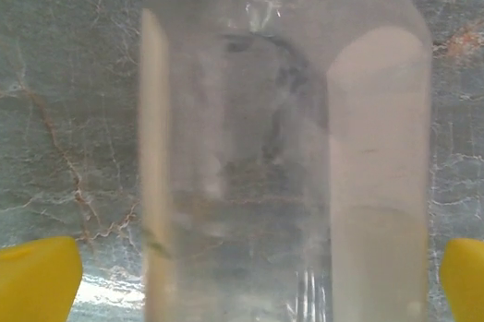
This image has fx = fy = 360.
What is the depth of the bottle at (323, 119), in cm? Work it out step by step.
Real size: about 10.6 cm
Endpoints: (139, 119), (429, 119)
Size in the image = 429 - 139 = 290 px
Depth = focal length * real size / size in the image = 360 * 10.6 / 290 = 13.2 cm
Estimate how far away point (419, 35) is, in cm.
13.3
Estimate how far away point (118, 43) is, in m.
0.11
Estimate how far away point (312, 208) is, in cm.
12.7
